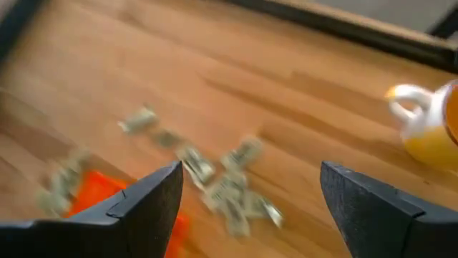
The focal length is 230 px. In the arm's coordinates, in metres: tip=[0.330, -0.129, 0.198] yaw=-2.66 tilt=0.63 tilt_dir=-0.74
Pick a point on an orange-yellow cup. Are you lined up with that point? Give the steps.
Orange-yellow cup: pixel (429, 122)
Spot straight below the gripper: (278, 179)
Offset right in the picture ≈ 0.148 m
Offset up in the picture ≈ 0.050 m
Picture right, in the arm's axes = (cos(yaw), sin(yaw)) = (cos(-2.66), sin(-2.66)) = (-0.886, -0.463)
Picture up, in the arm's axes = (-sin(yaw), cos(yaw)) = (0.463, -0.886)
Move = offset right × picture right + offset up × picture up = 0.148 × (-0.886, -0.463) + 0.050 × (0.463, -0.886) = (-0.108, -0.113) m
New position = tip + move = (0.330, -0.129) + (-0.108, -0.113) = (0.222, -0.242) m
Distance to move = √((-0.108)² + (-0.113)²) = 0.156 m
Lined up (within 0.02 m)? 0.156 ≥ 0.02, so no
